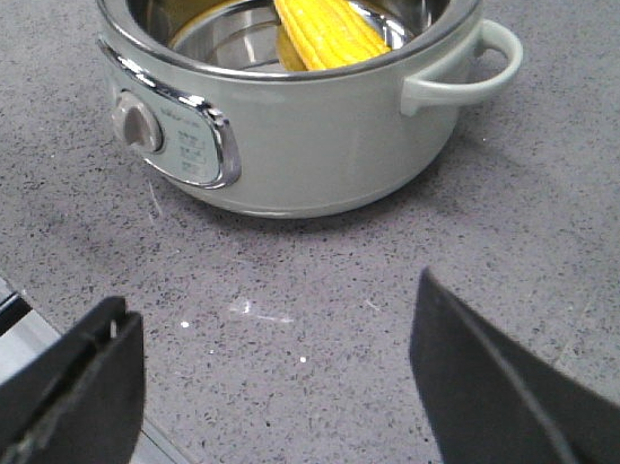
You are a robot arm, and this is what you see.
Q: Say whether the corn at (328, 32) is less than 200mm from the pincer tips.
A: No.
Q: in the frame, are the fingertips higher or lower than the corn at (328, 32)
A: Lower.
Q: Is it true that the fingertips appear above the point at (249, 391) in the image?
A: Yes.
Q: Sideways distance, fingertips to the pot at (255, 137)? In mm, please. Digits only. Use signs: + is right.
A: -8
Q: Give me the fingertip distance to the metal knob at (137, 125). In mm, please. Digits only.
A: 232
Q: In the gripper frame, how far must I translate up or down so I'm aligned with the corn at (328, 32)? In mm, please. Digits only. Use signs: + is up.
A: 34
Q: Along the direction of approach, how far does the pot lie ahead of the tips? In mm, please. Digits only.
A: 188
